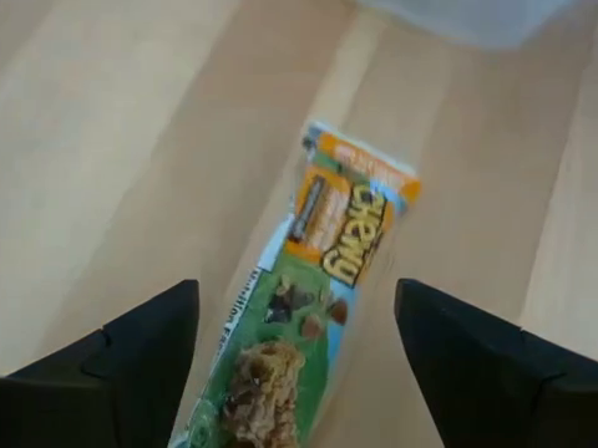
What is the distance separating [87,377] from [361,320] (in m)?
0.089

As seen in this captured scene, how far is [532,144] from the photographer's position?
156 millimetres

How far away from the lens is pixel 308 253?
124mm

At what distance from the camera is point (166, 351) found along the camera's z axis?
67 mm

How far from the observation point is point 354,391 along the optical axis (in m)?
0.121

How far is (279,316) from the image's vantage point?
117 millimetres

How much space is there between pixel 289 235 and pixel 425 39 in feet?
0.345

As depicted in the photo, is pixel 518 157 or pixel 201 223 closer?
pixel 201 223

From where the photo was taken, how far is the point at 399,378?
12.4 cm

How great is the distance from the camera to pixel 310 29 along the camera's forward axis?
0.167 meters

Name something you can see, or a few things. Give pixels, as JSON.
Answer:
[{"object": "bar", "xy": [298, 336]}]

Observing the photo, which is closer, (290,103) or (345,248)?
(345,248)

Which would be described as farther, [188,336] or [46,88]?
[46,88]

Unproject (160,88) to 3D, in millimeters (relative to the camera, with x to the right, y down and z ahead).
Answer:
(-54, -52, 151)

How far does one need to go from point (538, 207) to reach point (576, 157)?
2.7 cm

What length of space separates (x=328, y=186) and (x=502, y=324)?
0.224 ft

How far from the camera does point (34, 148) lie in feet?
0.451

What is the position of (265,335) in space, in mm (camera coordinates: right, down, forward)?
(-10, 32, 115)
